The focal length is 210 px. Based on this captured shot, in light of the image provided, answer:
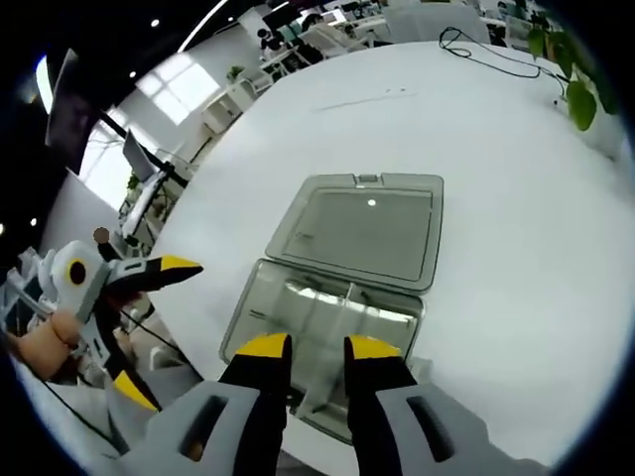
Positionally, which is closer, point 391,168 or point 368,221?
point 368,221

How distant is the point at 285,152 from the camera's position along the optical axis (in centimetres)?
38.5

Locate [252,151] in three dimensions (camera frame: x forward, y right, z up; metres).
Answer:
(0.474, -0.165, 0.228)

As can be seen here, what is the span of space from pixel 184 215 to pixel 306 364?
54.9 cm

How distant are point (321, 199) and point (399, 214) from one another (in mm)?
91

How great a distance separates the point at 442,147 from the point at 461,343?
0.757 feet

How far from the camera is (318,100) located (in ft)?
1.500

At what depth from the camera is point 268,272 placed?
213 millimetres

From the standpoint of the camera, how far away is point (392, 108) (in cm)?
30.4

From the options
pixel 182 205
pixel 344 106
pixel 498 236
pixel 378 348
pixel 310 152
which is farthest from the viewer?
pixel 182 205

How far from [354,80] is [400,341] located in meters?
0.599

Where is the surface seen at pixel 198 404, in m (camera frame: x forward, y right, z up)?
(0.042, -0.037, -0.050)

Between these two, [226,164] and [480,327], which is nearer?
[480,327]

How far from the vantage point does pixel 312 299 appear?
0.210 meters

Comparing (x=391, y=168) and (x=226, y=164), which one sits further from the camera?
(x=226, y=164)

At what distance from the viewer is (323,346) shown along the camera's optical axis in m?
0.180

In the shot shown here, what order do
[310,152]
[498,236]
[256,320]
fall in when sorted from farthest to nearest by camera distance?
[310,152]
[256,320]
[498,236]

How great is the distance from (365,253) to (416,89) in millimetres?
375

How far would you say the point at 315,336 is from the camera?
0.189 metres

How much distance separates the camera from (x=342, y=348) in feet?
0.562

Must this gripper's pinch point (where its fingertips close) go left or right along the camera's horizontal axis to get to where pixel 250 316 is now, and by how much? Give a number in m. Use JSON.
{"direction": "left", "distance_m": 0.075}

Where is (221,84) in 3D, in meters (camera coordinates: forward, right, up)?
(3.707, -2.398, 3.916)

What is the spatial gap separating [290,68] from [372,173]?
3948 millimetres

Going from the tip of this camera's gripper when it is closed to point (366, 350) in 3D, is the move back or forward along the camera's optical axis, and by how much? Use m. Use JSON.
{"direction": "back", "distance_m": 0.035}

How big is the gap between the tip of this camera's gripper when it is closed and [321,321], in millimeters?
70

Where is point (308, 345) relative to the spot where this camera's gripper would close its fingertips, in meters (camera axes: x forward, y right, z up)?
(0.062, -0.014, -0.039)

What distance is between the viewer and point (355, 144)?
29.7 cm
